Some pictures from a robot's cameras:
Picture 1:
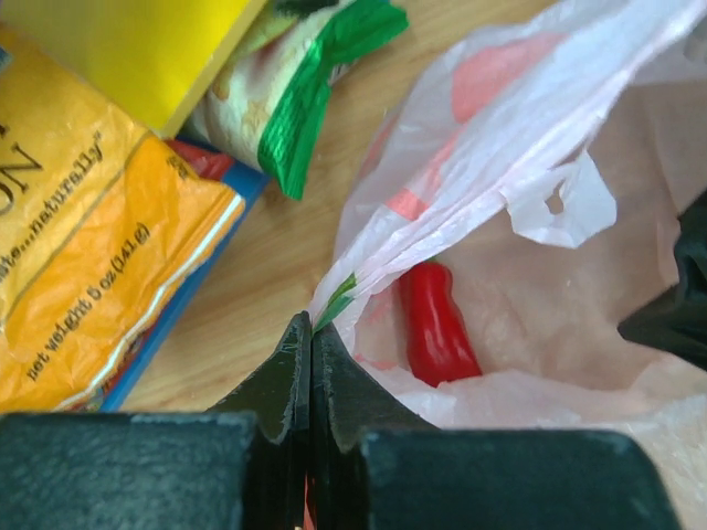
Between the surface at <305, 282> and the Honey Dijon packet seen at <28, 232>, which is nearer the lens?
the Honey Dijon packet seen at <28, 232>
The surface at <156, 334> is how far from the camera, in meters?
0.377 meters
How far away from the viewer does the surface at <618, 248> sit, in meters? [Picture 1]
0.344 meters
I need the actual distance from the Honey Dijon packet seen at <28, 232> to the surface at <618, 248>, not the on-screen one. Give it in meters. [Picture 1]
0.362 meters
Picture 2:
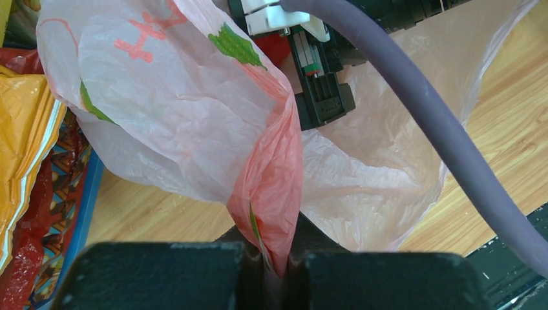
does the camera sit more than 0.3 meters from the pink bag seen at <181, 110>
no
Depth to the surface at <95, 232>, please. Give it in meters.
0.324 meters
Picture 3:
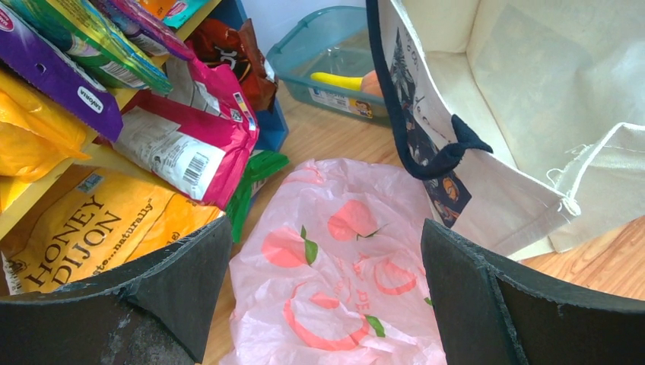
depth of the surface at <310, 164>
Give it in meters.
0.433 meters
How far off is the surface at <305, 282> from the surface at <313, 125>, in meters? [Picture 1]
0.122 meters
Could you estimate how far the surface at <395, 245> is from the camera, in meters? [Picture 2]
0.284 meters
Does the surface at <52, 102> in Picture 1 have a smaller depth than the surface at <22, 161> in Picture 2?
no
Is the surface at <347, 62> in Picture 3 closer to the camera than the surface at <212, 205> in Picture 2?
no
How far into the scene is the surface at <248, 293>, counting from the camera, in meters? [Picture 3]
0.319 meters
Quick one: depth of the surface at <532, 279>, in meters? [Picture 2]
0.290 meters
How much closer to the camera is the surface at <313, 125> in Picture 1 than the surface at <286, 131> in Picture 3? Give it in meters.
0.293 meters
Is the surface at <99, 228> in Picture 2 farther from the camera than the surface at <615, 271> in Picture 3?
no
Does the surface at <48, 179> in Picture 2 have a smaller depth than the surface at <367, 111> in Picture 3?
yes
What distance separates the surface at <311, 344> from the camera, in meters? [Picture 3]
0.270 meters
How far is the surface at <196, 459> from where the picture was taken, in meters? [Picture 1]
0.031 meters
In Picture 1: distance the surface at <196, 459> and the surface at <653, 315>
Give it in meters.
0.271 meters
